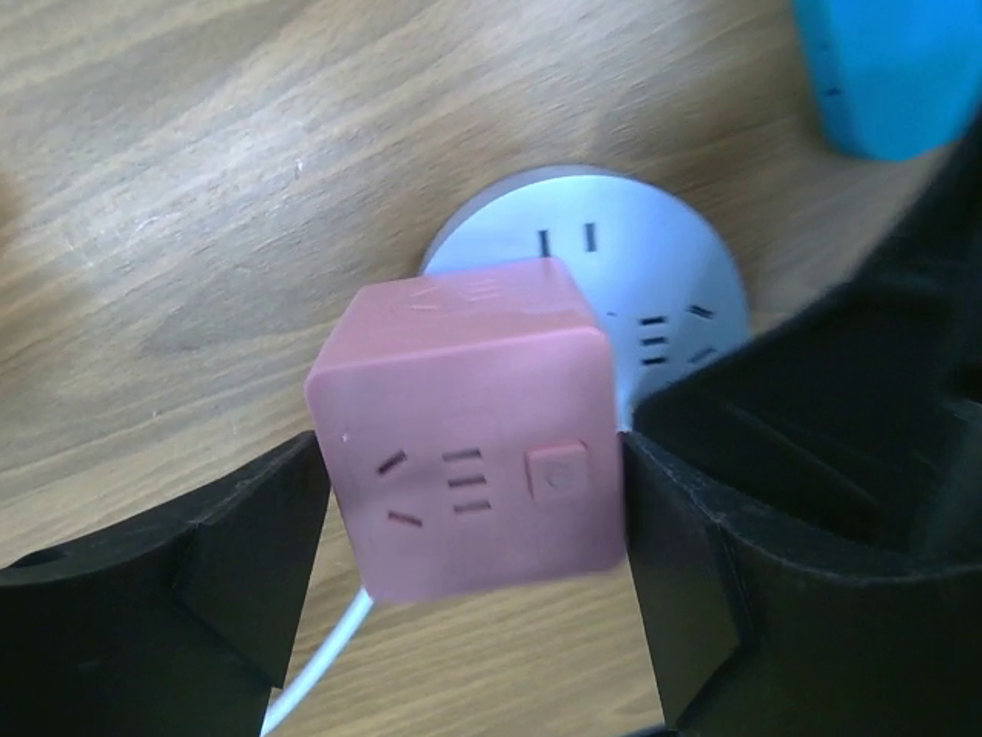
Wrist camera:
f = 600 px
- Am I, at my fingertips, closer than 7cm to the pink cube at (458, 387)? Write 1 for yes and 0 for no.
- 1
